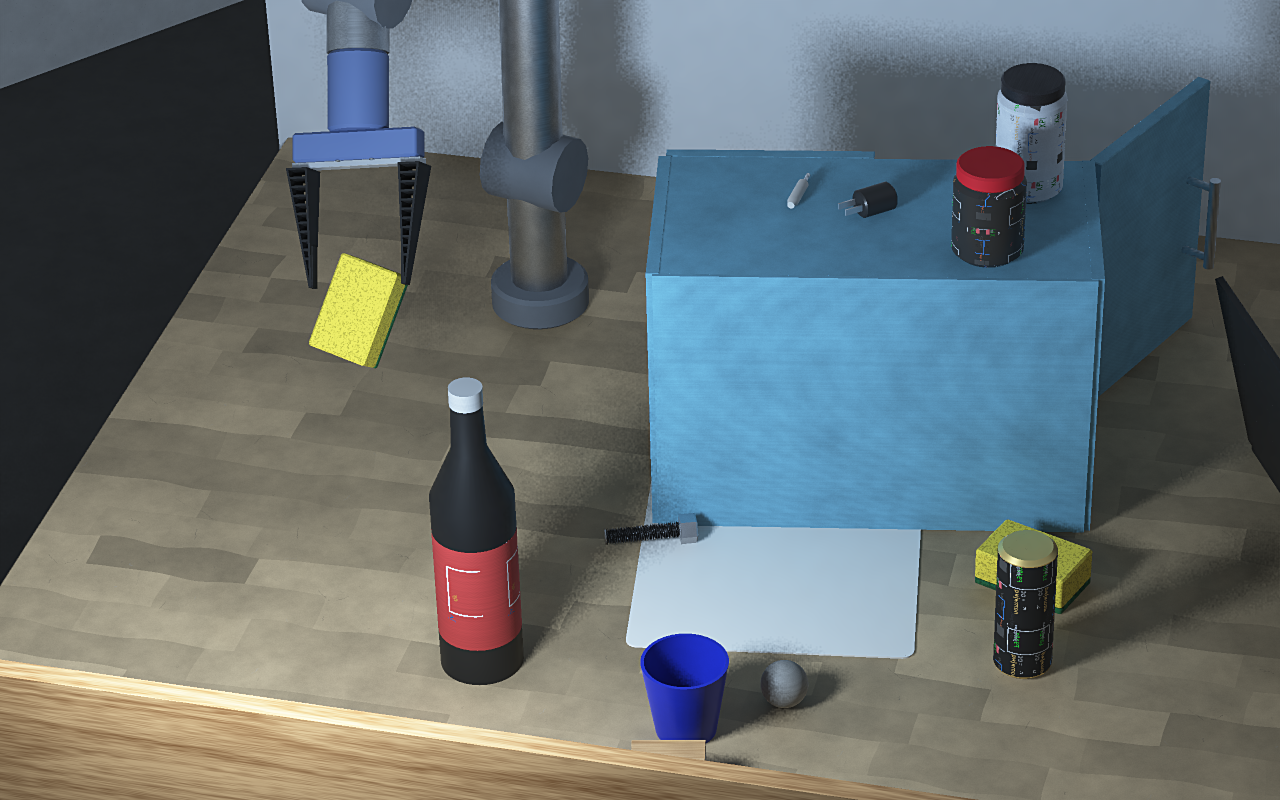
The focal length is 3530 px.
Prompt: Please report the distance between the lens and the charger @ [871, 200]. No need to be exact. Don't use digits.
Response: Three hundred twenty-eight centimetres.

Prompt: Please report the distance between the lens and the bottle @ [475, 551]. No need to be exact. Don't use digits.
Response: Three hundred eleven centimetres.

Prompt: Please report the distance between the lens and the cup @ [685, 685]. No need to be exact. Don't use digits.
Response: Three hundred fourteen centimetres.

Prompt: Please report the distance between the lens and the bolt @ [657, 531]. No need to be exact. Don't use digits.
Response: Three hundred thirty-five centimetres.

